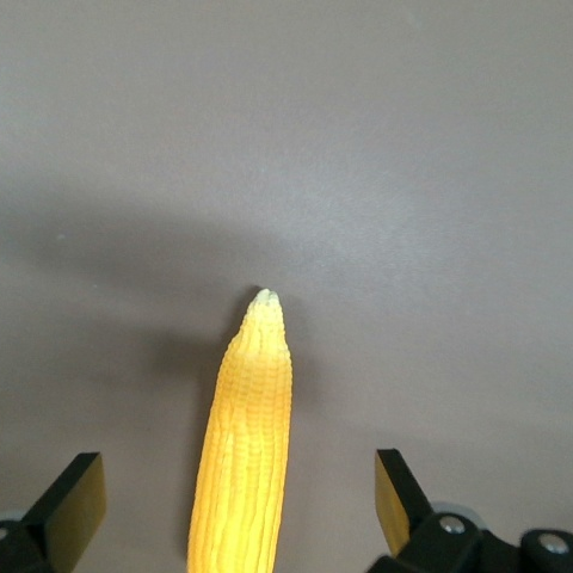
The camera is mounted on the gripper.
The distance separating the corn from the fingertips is 0.07 m.
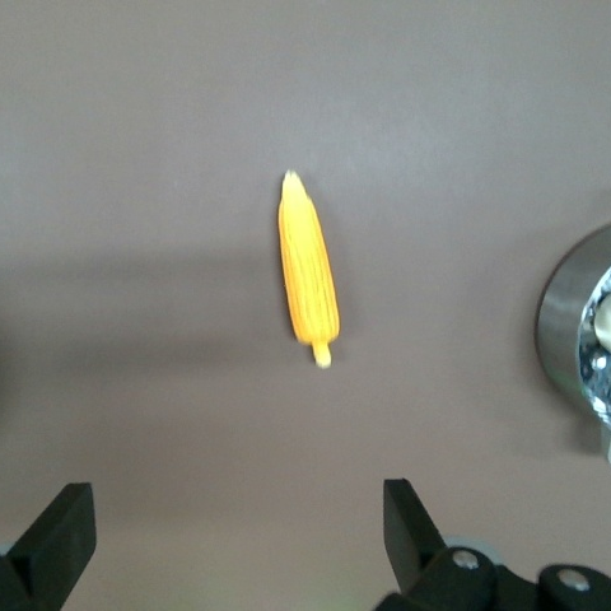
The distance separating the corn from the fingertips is 0.35 m.
